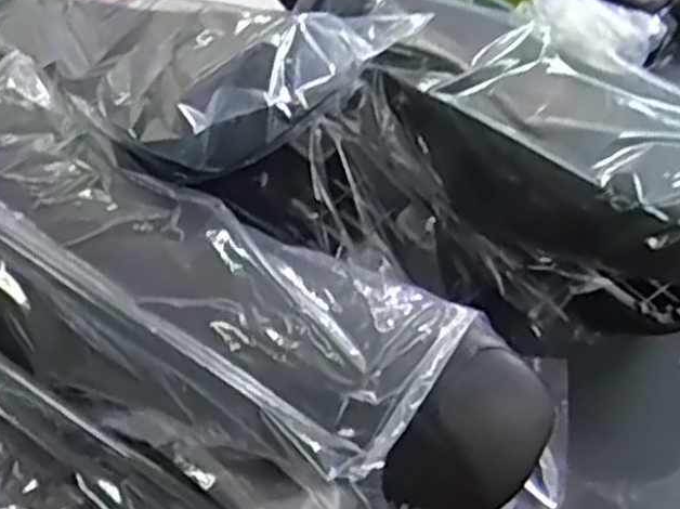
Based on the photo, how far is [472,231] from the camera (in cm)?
77.6

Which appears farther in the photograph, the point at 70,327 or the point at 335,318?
the point at 70,327

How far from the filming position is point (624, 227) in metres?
0.654

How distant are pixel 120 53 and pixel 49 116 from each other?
8.5 cm

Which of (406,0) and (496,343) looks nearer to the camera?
(496,343)

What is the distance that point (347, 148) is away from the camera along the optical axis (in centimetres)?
76.4

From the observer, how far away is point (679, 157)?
26.29 inches

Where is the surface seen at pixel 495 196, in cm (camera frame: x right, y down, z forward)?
(13.8, -5.1, 73.6)

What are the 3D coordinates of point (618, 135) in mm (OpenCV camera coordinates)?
(235, -99, 698)

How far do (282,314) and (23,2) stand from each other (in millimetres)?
562

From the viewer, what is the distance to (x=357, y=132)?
79.1cm

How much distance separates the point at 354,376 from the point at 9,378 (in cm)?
28.9

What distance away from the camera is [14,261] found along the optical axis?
60.4cm

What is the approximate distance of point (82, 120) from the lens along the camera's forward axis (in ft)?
2.337

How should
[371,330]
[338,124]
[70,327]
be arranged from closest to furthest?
[371,330] → [70,327] → [338,124]

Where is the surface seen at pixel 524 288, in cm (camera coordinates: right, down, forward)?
(16.8, 3.1, 74.9)

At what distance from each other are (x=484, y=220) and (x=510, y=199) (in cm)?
4.4

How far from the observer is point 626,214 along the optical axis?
25.39 inches

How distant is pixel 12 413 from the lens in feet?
2.020

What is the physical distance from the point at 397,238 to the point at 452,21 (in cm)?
25.6

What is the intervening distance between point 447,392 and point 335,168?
1.060ft

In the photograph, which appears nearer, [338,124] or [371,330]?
[371,330]

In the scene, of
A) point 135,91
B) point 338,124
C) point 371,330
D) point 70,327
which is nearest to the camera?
point 371,330
